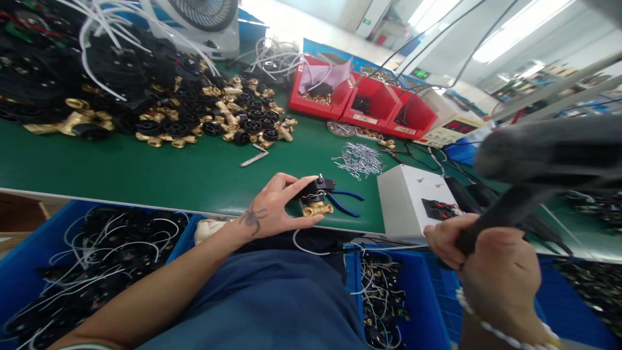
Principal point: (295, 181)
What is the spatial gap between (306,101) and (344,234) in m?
0.48

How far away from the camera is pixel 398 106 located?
465 mm

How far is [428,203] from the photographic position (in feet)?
0.92

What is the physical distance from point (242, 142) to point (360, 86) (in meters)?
0.55

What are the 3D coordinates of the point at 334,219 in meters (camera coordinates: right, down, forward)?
(0.076, 0.100, 0.301)

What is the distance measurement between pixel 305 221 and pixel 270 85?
0.60 metres

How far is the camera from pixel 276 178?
8.76 inches

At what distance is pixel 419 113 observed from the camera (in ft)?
1.78

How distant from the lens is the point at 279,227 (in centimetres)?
20.2

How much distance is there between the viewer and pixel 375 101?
21.48 inches

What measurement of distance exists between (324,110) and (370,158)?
227 millimetres

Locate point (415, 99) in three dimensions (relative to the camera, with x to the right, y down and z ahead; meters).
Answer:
(0.447, -0.408, 0.575)

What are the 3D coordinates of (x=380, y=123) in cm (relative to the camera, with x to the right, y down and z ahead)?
(26.8, -24.3, 48.7)

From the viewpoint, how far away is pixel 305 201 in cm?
23.5

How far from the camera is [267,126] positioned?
34.0 centimetres

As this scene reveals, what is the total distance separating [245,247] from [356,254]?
26.14 inches

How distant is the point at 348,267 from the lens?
2.518 feet
